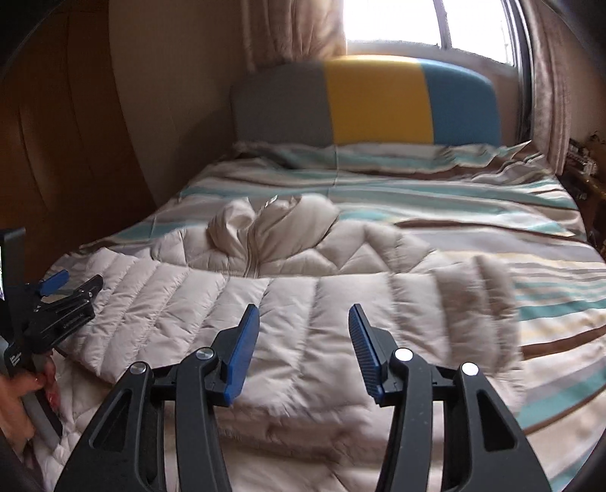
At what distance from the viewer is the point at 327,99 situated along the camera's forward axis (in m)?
0.69

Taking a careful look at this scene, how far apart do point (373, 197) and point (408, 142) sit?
455 millimetres

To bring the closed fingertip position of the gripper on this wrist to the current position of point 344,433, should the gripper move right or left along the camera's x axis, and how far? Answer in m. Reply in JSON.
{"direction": "right", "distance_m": 0.024}

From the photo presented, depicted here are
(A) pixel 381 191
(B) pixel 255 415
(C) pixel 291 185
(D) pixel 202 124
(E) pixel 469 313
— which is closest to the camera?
(B) pixel 255 415

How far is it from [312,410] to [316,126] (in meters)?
0.83

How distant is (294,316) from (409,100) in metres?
0.86

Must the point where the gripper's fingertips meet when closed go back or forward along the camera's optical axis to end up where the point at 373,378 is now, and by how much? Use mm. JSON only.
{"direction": "back", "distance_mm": 63}

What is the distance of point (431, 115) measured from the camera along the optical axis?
654 mm

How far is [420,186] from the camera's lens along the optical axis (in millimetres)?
502

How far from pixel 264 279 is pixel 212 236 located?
123 millimetres

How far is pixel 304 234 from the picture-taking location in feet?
0.84

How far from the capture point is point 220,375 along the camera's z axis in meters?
0.07

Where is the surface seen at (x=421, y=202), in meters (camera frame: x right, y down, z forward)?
(0.247, -0.106, 0.431)

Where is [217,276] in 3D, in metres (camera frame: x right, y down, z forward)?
(-0.087, 0.024, 0.224)

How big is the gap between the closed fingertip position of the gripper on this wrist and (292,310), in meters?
0.05

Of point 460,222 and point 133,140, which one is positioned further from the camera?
point 133,140

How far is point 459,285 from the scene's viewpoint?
16.6 cm

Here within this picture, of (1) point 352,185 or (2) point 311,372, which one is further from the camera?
(1) point 352,185

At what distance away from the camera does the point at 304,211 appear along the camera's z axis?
262 mm

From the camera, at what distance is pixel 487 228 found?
0.898ft

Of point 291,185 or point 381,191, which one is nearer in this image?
point 381,191

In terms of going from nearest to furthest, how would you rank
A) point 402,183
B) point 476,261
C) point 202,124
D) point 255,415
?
point 255,415
point 476,261
point 402,183
point 202,124

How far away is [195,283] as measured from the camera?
21.5cm

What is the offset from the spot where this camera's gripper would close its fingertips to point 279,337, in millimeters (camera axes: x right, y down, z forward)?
(-18, 23, 27)

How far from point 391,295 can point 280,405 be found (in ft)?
0.40

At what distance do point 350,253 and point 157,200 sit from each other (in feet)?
5.66

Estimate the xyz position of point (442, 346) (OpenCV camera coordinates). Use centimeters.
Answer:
(10.1, 6.8, 13.6)
